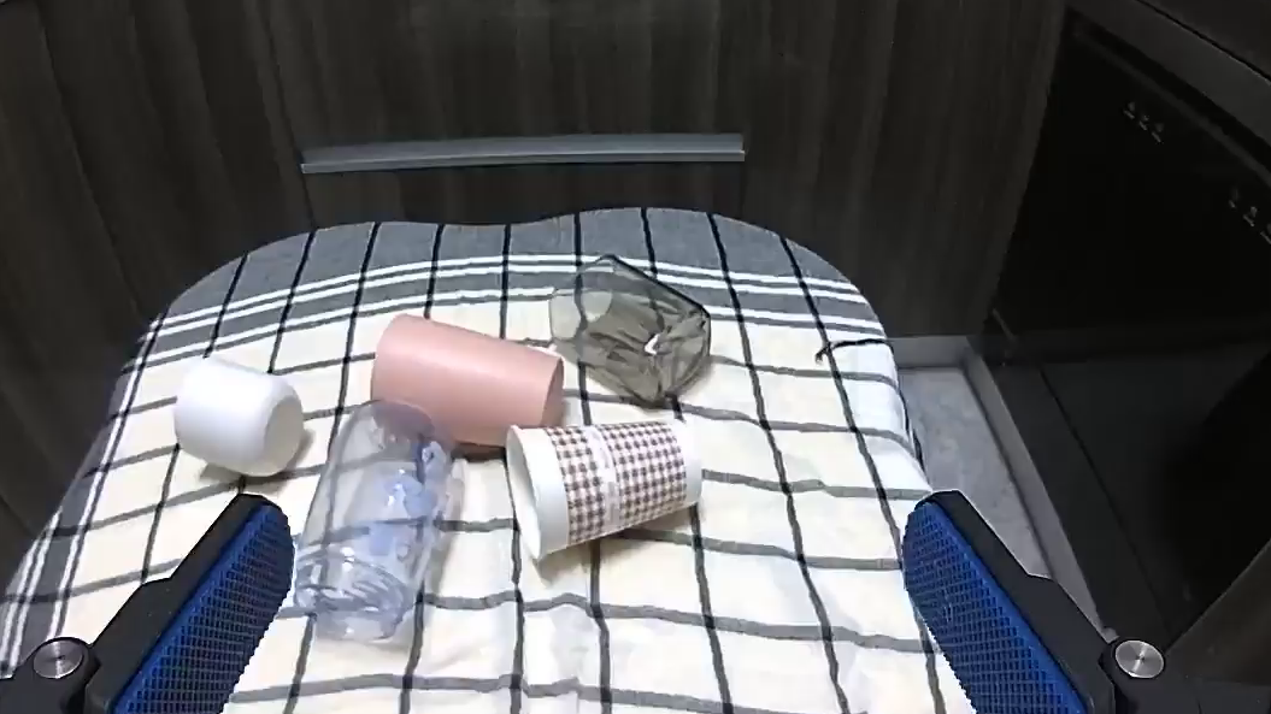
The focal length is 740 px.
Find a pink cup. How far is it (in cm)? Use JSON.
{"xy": [481, 387], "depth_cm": 42.3}
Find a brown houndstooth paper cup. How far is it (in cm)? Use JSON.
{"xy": [582, 484], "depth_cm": 36.1}
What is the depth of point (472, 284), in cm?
59.8
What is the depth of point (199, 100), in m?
0.883
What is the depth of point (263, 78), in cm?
87.0
